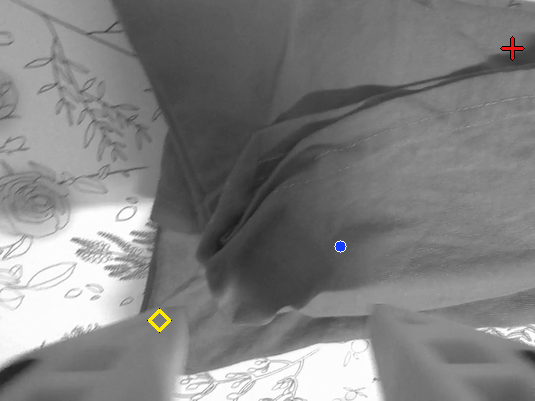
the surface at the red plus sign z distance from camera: 13.4 centimeters
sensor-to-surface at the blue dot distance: 14.2 centimeters
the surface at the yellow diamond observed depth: 8.1 centimeters
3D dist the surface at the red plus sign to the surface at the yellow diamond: 16.8 centimeters
